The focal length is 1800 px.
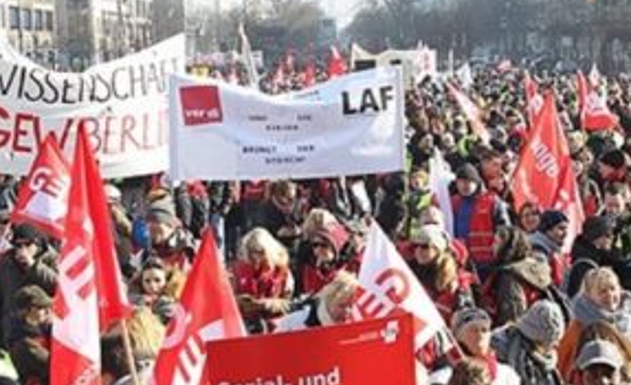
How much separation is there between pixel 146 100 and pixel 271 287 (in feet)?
7.52

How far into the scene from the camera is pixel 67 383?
703 cm

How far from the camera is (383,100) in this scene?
12127 millimetres

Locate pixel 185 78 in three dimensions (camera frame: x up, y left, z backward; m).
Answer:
(0.73, 0.82, -11.66)

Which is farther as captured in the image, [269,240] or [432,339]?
[269,240]

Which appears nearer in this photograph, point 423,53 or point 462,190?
point 462,190

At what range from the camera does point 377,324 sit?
228 inches

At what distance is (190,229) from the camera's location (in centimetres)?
1597

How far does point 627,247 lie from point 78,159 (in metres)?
4.89

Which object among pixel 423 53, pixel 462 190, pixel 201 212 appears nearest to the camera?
pixel 462 190

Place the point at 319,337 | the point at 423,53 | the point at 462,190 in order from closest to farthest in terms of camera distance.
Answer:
the point at 319,337, the point at 462,190, the point at 423,53

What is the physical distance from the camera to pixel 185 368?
7025mm

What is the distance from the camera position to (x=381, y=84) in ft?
39.7

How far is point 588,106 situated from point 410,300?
50.5 feet

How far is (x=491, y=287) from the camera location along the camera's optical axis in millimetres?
9932

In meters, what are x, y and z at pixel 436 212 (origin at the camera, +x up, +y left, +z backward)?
(-0.13, -0.83, -12.29)

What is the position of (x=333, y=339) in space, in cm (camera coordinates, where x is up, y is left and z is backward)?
(-47, -6, -578)

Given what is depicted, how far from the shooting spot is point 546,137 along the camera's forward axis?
44.9 ft

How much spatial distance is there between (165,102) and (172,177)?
2.25 feet

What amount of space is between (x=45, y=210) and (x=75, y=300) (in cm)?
323

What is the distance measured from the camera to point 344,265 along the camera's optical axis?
1165 cm

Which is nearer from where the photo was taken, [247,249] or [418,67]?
[247,249]

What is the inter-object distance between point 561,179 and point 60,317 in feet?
23.3
